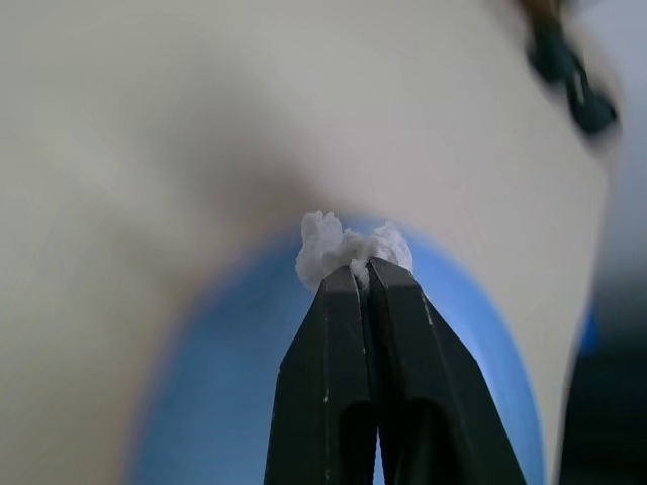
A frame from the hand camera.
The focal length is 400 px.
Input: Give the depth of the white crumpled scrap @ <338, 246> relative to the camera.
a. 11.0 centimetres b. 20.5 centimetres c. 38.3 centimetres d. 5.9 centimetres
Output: a. 11.0 centimetres
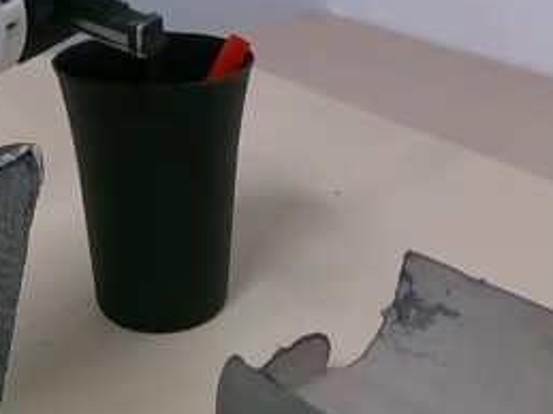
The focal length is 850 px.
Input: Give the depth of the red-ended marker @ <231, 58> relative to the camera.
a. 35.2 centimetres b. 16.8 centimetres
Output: a. 35.2 centimetres
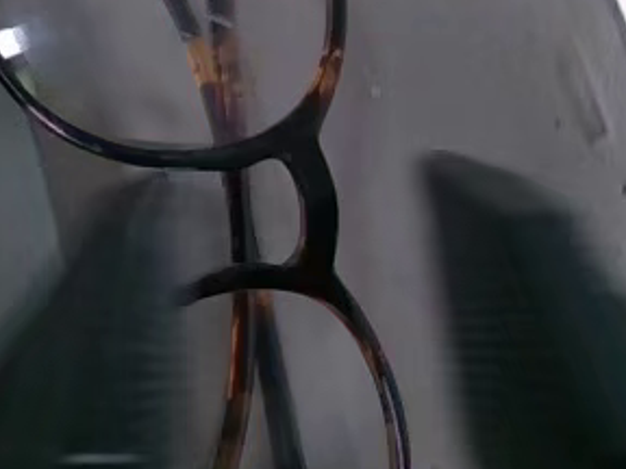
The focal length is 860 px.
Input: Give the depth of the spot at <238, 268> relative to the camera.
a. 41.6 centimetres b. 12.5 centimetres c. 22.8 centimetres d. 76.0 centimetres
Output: b. 12.5 centimetres
